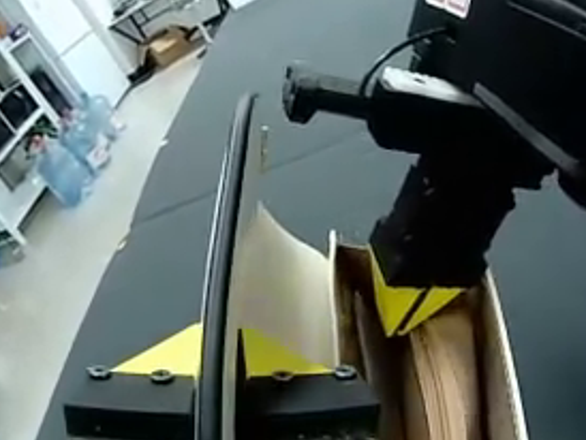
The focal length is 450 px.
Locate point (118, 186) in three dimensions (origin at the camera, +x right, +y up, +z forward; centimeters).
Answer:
(-116.0, 21.1, 286.4)

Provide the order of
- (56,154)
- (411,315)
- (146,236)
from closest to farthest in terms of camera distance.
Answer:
(411,315) < (146,236) < (56,154)

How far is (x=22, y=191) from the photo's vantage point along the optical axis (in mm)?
3265

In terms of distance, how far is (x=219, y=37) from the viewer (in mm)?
1208

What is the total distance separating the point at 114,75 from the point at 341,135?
4647 millimetres

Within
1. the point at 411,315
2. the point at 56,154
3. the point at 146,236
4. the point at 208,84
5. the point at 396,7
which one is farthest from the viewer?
the point at 56,154

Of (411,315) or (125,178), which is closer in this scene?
(411,315)

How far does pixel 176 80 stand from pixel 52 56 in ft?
4.099

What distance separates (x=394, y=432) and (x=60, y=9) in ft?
16.529

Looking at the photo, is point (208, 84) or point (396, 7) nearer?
point (396, 7)

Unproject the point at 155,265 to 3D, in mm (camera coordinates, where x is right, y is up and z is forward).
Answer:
(-160, -56, 513)

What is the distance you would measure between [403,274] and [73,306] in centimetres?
218.0

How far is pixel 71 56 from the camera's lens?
12.766 feet

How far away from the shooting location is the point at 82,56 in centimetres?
404.5

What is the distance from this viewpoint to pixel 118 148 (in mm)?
3432

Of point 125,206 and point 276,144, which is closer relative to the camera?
point 276,144

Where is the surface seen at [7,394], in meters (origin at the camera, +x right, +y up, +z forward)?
(-1.290, -0.871, 1.710)

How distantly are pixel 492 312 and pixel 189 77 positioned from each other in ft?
13.472

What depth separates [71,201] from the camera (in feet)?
9.549

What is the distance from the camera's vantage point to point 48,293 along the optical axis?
88.04 inches

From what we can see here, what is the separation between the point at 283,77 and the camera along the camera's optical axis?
744 millimetres

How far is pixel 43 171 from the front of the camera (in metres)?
2.812

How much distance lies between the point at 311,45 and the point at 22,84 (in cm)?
356.4
